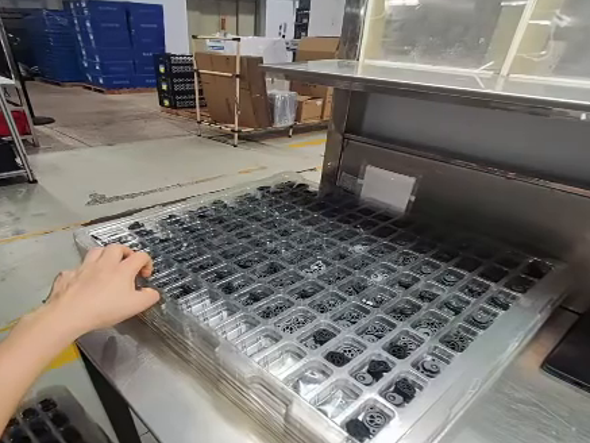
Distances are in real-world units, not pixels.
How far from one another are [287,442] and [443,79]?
2.000ft

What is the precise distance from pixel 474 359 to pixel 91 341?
17.38 inches

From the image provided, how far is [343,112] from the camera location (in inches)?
28.56

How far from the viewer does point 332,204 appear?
2.469 ft

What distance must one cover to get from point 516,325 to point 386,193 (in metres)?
0.352

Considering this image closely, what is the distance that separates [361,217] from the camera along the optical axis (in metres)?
0.705

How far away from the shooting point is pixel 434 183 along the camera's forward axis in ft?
2.228

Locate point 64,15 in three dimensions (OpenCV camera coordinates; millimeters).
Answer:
(-3579, -4228, 6498)

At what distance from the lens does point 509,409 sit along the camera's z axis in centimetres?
44.3

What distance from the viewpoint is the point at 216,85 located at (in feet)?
12.883

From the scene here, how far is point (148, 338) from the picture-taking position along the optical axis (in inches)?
19.88

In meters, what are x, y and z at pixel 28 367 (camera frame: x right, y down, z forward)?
(-0.226, 0.164, 0.340)

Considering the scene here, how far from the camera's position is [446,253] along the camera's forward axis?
1.992 ft

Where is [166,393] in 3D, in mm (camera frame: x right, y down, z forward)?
(-136, 242, 432)

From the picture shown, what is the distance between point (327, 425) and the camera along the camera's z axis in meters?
0.344

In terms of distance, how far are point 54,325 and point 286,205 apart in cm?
45.5

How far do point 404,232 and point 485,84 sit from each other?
0.927ft

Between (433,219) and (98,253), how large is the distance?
1.672 ft
